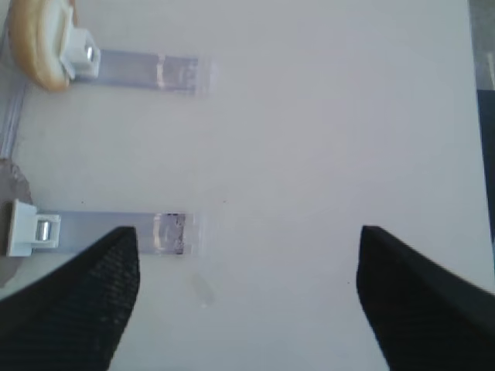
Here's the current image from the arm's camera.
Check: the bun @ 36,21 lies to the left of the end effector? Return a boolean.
True
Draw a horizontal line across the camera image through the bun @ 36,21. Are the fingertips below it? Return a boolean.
True.
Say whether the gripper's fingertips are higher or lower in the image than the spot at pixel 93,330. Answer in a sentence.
The gripper's fingertips are higher in the image.
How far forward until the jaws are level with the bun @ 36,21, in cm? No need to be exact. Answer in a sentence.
Looking down the gripper's axis, the fingertips are behind the bun @ 36,21 by 17 cm.
